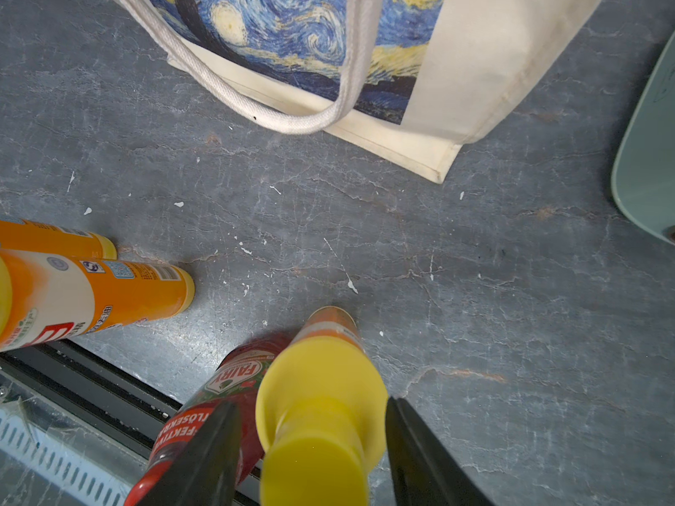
What's the z-distance of the point at (11, 481) from the camera (meters)? Reply in plain English.

Around 0.286 m.

Tell me if the point at (325, 134) is nearer to the camera than 0.2 m.

no

how far behind the point at (425, 462), depth-wise, is the point at (17, 370) (meters)? Reply in plain English.

Just about 0.231 m.

distance from the point at (216, 170) to the point at (17, 370) (meters)? Reply in plain English.

It comes to 0.323 m.

Compared with the point at (228, 421), is the point at (369, 243) closer to the camera?

no

i need the depth for the point at (216, 170)
Give it in meters. Reply in plain English.

Looks like 0.324 m.

In the actual world, the point at (325, 134) is how far from the point at (228, 421) (meters)? Reply in plain English.

I'd say 0.303 m.

